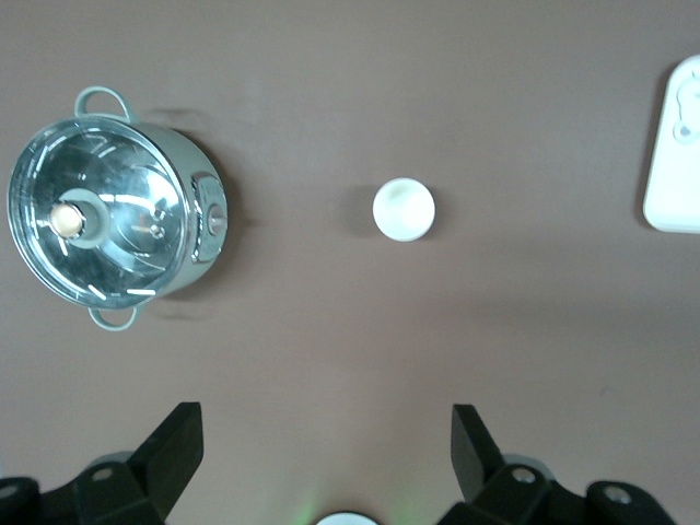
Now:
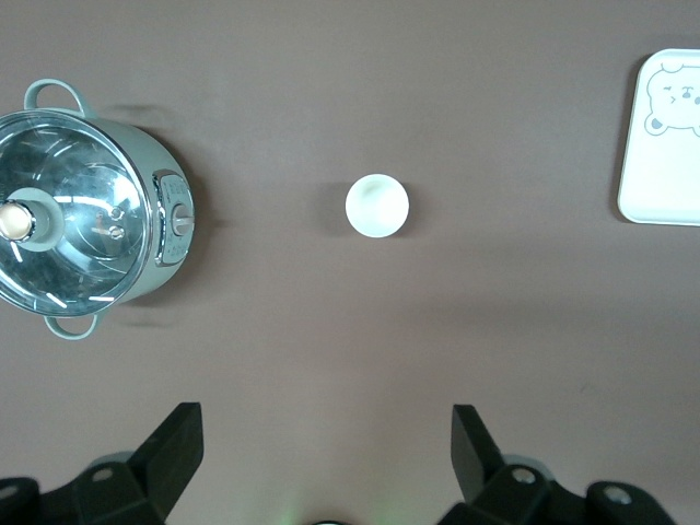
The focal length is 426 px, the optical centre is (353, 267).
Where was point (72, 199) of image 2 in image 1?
[115, 198]
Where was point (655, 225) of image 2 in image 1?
[681, 232]
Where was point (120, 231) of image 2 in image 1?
[161, 230]
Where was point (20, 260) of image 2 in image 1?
[66, 255]
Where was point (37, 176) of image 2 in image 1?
[82, 176]
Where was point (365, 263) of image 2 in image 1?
[390, 263]
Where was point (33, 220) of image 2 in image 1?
[83, 219]
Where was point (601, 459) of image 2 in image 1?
[619, 462]
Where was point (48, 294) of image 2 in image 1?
[90, 287]
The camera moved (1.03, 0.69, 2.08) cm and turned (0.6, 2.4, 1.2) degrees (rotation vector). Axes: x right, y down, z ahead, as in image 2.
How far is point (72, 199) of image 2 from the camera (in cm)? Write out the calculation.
In image 1: (115, 198)
Lens distortion: small
Without the rotation = (115, 198) rotated by (-0.6, -2.4, -1.2) degrees = (90, 206)
Parallax in x = 90 - 72 = 18 px
Pixels from centre = 90 - 353 = -263 px
Depth = (focal length · move right - pixels from centre · move ahead) / parallax = (426 · 1.03 - (-263) · 2.08) / 18 = (438.78 - (-547.04)) / 18 = 985.82 / 18 = 54.8 cm
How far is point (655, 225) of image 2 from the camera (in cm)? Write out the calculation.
In image 1: (681, 232)
Lens distortion: small
Without the rotation = (681, 232) rotated by (-0.6, -2.4, -1.2) degrees = (652, 231)
Parallax in y = 231 - 225 = 6 px, too small to triangulate
Depth by eye ≈ 58.5 cm
